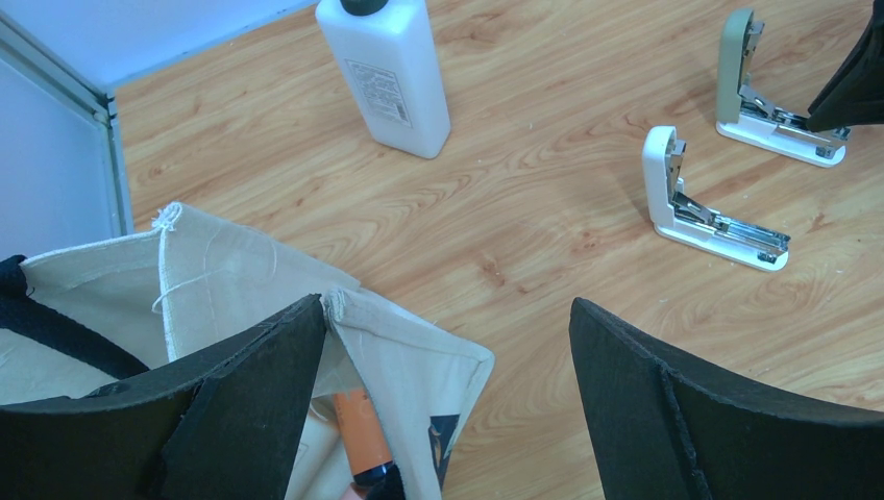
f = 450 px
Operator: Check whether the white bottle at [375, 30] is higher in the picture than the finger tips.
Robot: yes
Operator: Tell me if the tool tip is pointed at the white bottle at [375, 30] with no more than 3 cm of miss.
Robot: no
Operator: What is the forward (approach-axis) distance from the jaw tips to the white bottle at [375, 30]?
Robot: 0.24 m
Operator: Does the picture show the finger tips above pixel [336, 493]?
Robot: yes
